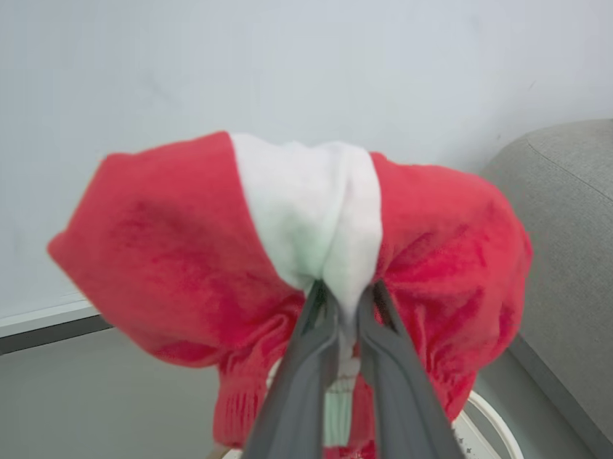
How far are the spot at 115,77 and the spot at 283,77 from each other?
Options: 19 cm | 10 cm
19 cm
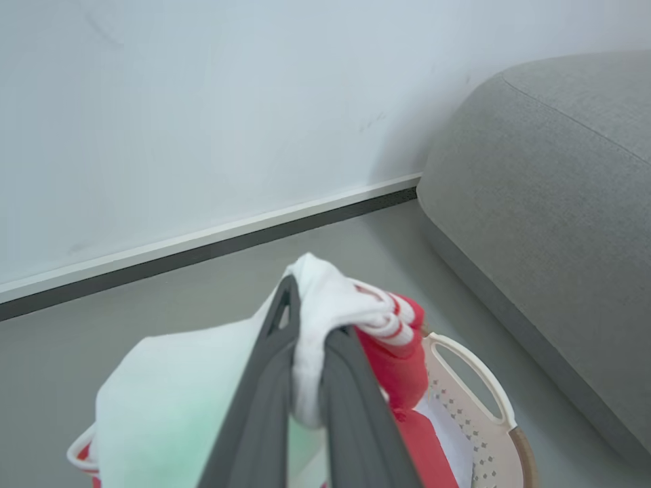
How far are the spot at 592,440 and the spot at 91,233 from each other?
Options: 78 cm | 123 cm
78 cm
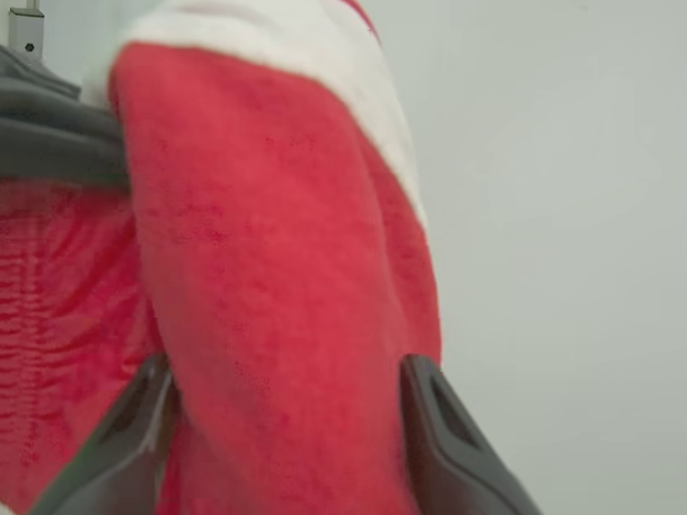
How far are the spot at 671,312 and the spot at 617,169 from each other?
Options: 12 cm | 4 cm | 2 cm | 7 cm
12 cm
